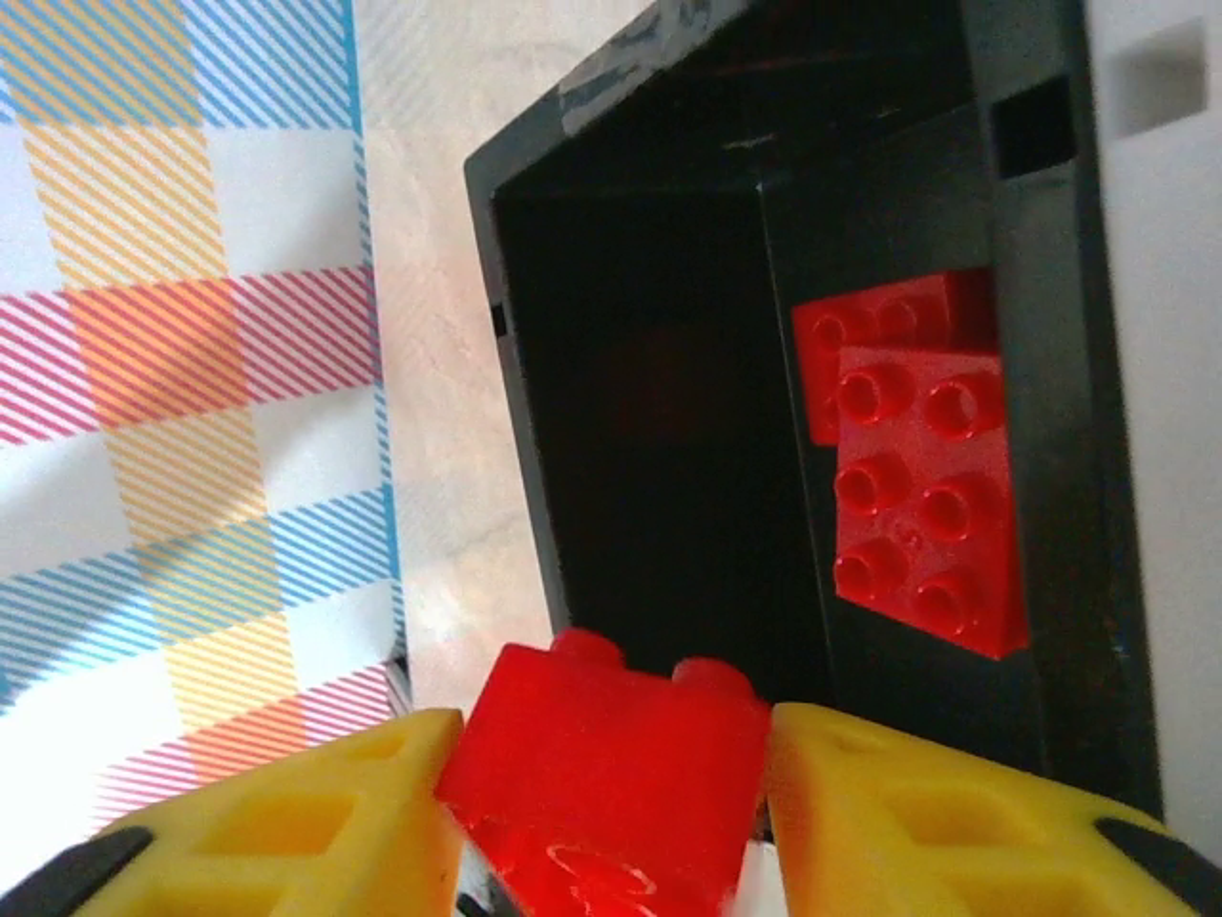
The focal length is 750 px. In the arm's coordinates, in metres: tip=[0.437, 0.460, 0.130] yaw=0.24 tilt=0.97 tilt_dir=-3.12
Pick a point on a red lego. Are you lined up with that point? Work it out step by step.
Red lego: pixel (600, 810)
Spot straight below the gripper: (917, 603)
Error right in the image ≈ 0.015 m (as if seen from straight overhead; perspective puts the point's pixel left of the landing spot)
Error up in the image ≈ 0.008 m (as if seen from straight overhead; perspective puts the point's pixel below the landing spot)
Image right, in the arm's axes = (cos(yaw), sin(yaw)) = (cos(0.24), sin(0.24)) = (0.971, 0.238)
Image up, in the arm's axes = (-sin(yaw), cos(yaw)) = (-0.238, 0.971)
Move = error right * image right + error up * image up = 0.015 * (0.971, 0.238) + 0.008 * (-0.238, 0.971) = (0.013, 0.011) m
New position = tip + move = (0.437, 0.460) + (0.013, 0.011) = (0.450, 0.471) m
Length of the move = sqrt(0.013^2 + 0.011^2) = 0.017 m
Lined up (within 0.02 m)? 0.017 < 0.02, so yes
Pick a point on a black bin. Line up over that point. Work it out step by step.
Black bin: pixel (632, 325)
Spot straight below the gripper: (917, 603)
Error right in the image ≈ -0.074 m
Error up in the image ≈ 0.042 m
Image right, in the arm's axes = (cos(yaw), sin(yaw)) = (cos(0.24), sin(0.24)) = (0.971, 0.238)
Image up, in the arm's axes = (-sin(yaw), cos(yaw)) = (-0.238, 0.971)
Move = error right * image right + error up * image up = -0.074 * (0.971, 0.238) + 0.042 * (-0.238, 0.971) = (-0.082, 0.023) m
New position = tip + move = (0.437, 0.460) + (-0.082, 0.023) = (0.355, 0.483) m
Length of the move = sqrt((-0.082)^2 + 0.023^2) = 0.085 m
Lined up to begin with (within 0.02 m)? 0.085 >= 0.02, so no
